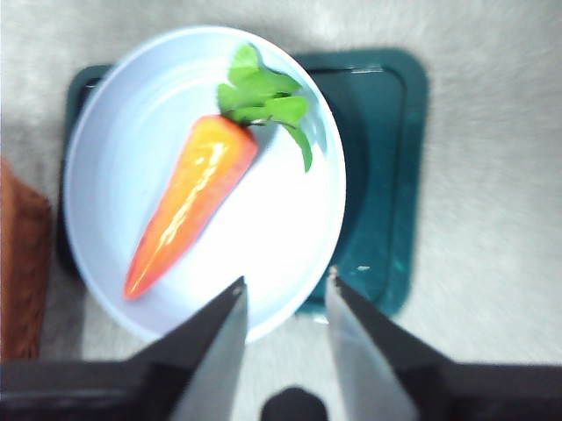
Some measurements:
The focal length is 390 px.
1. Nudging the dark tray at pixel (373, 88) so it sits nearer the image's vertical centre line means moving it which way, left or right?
left
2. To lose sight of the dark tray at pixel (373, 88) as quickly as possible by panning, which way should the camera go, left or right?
left
